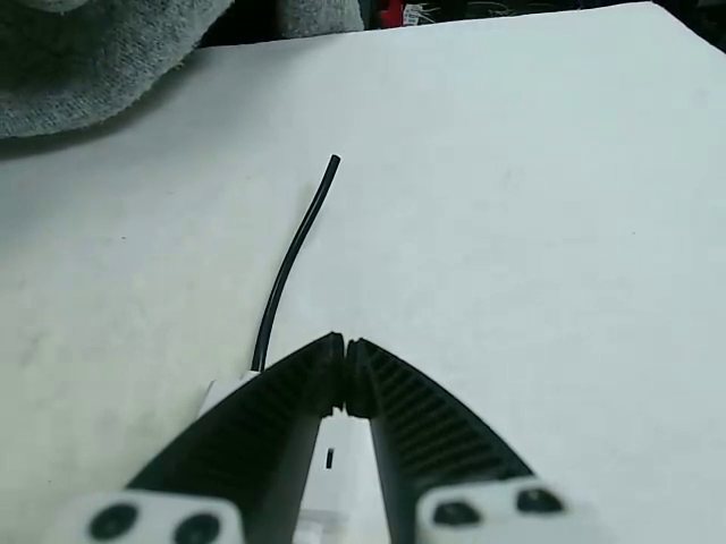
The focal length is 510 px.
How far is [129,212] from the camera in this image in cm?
26.2

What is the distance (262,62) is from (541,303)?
238 mm

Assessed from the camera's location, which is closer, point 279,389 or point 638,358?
point 279,389

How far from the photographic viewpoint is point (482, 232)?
0.260 meters

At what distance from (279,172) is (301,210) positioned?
0.031m

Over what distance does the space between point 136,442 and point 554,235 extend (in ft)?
0.689

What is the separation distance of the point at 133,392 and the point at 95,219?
100mm

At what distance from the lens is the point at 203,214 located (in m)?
0.262

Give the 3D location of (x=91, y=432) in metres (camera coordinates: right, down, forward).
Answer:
(-0.100, 0.063, 0.195)

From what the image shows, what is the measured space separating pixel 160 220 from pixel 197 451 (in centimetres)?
19.2

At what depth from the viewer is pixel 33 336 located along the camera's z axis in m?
0.220

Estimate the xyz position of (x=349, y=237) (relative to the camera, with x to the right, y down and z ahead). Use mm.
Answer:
(-3, -14, 255)

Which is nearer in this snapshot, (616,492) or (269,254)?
(616,492)

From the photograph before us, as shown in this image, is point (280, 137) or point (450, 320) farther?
point (280, 137)

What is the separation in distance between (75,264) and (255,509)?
206 mm

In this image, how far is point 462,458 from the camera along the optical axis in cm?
8.9

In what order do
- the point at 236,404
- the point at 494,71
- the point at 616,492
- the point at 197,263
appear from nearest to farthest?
the point at 236,404 < the point at 616,492 < the point at 197,263 < the point at 494,71

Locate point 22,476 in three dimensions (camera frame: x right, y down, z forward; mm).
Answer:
(-121, 76, 185)

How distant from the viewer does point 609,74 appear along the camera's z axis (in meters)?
0.344

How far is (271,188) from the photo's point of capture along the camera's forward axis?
27.3 centimetres

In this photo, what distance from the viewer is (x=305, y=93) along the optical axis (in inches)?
12.75

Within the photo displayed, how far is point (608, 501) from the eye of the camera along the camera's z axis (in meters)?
0.186

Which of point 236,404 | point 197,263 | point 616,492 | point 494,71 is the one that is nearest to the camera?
point 236,404
